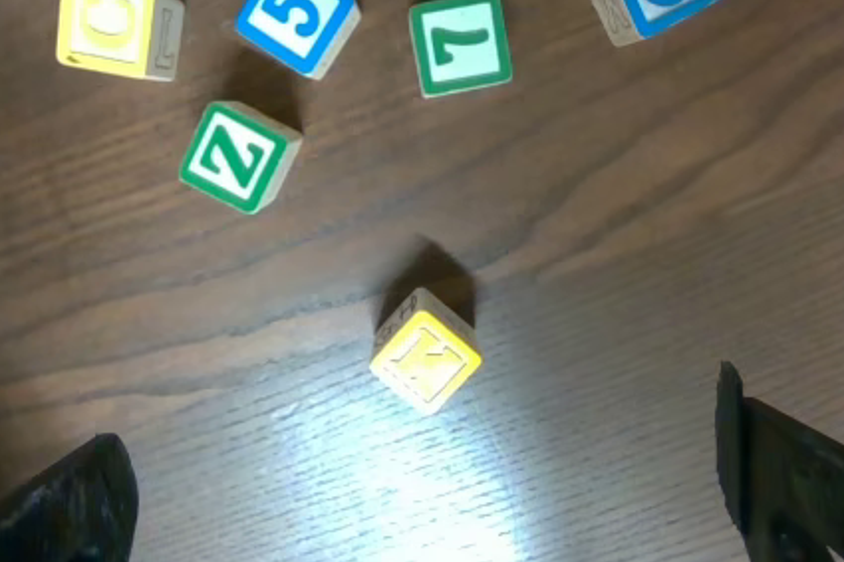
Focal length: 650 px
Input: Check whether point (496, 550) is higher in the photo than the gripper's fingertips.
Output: No.
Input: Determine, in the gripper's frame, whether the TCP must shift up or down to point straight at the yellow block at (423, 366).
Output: It's down.
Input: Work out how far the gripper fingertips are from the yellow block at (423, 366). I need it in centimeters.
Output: The yellow block at (423, 366) is 14.0 cm away.
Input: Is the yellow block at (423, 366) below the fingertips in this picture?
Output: No.
